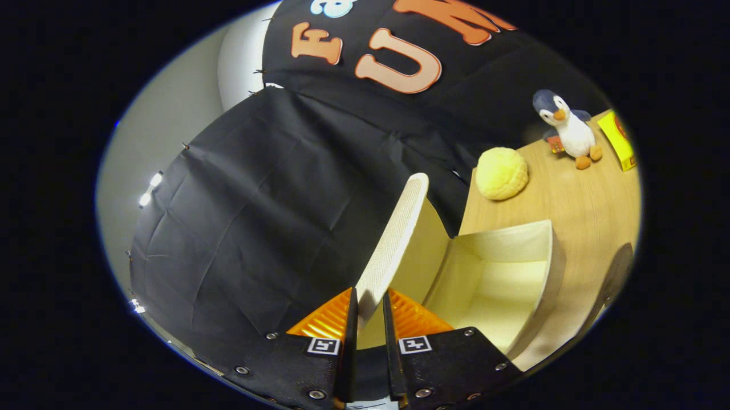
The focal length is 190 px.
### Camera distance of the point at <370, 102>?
29.3 inches

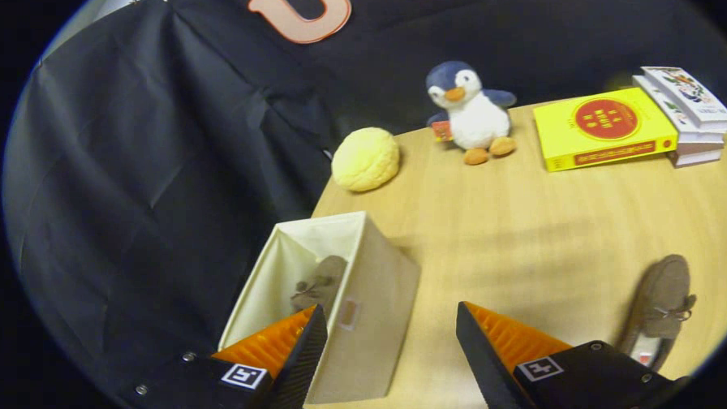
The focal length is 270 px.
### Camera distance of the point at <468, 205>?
17.4 inches

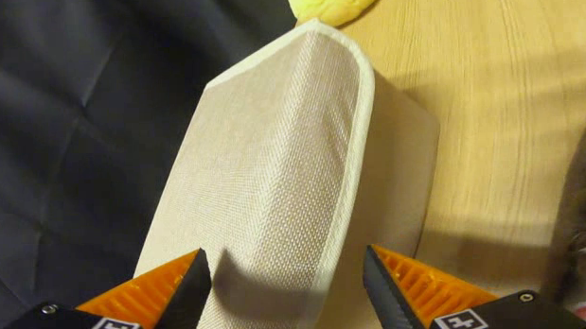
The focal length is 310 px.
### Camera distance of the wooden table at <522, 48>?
8.9 inches

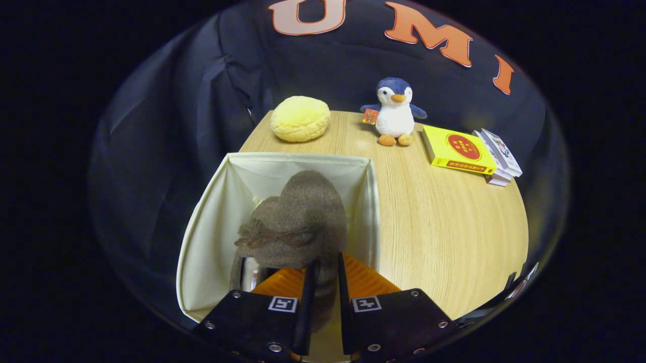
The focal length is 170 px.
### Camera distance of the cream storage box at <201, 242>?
6.0 inches

